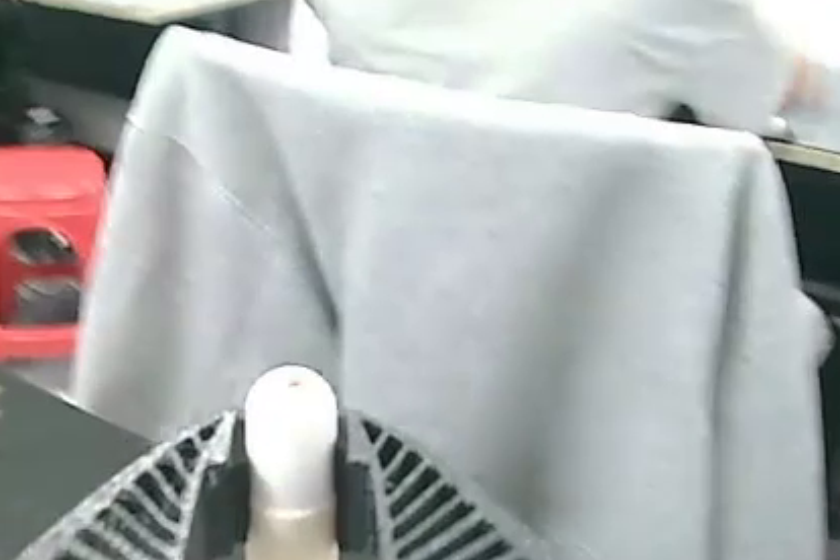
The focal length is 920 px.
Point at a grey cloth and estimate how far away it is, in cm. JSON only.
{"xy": [546, 289], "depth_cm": 57.8}
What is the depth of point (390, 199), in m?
0.589
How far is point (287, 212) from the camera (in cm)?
65.4
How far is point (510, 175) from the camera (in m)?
0.554
